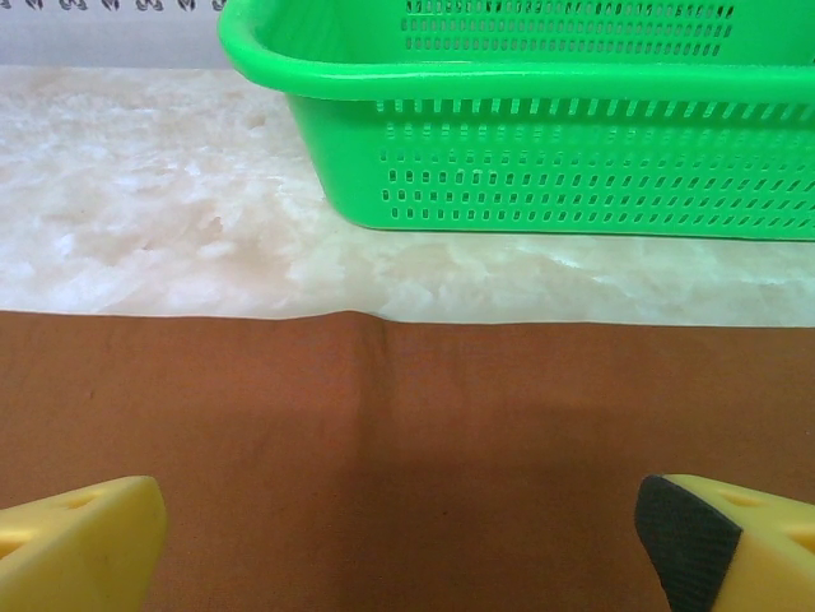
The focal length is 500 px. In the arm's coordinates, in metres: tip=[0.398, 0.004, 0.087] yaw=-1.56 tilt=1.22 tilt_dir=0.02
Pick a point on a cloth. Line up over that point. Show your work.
Cloth: pixel (408, 435)
Going straight down, the gripper lands at: (413, 607)
Error right in the picture ≈ -0.001 m
Error up in the picture ≈ 0.056 m
Picture right, in the arm's axes = (cos(yaw), sin(yaw)) = (cos(-1.56), sin(-1.56)) = (0.011, -1.000)
Picture up, in the arm's axes = (-sin(yaw), cos(yaw)) = (1.000, 0.011)
Move = error right * picture right + error up * picture up = -0.001 * (0.011, -1.000) + 0.056 * (1.000, 0.011) = (0.056, 0.002) m
Goal = tip + move = (0.398, 0.004) + (0.056, 0.002) = (0.454, 0.006) m
Distance to move = sqrt(0.056^2 + 0.002^2) = 0.056 m
Lined up before the move (within 0.02 m)? 0.056 >= 0.02, so no
